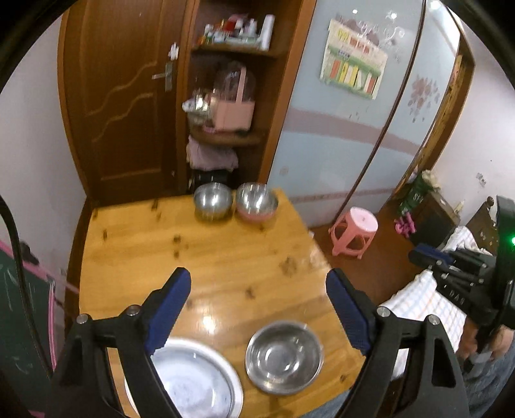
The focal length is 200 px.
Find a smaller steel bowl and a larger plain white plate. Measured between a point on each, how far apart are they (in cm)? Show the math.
Smaller steel bowl: pixel (256, 202), depth ~ 58.6 cm
Larger plain white plate: pixel (201, 382), depth ~ 26.4 cm
Difference in the image plane ~ 36.8 cm
Depth difference = 58.6 - 26.4 = 32.2 cm
Distance = sqrt(difference in the image plane**2 + depth difference**2) = sqrt(36.8**2 + 32.2**2) = 48.9 cm
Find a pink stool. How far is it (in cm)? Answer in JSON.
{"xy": [360, 224], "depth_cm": 124.1}
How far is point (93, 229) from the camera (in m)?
0.44
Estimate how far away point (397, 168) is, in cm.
138.3
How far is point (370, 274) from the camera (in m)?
1.34
